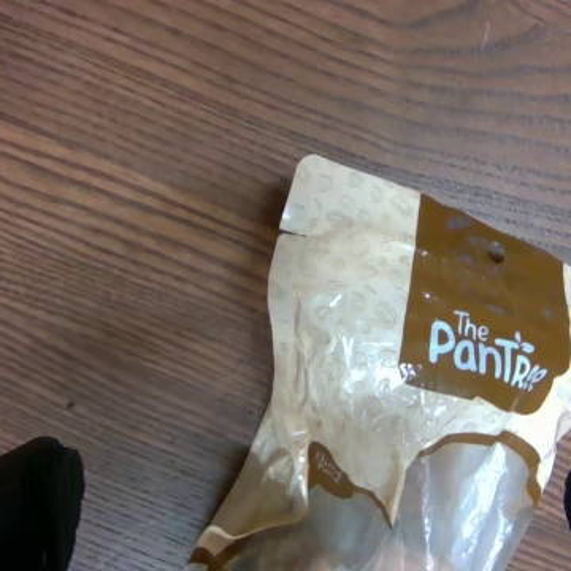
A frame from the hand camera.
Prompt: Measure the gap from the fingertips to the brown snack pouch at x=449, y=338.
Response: approximately 8 cm

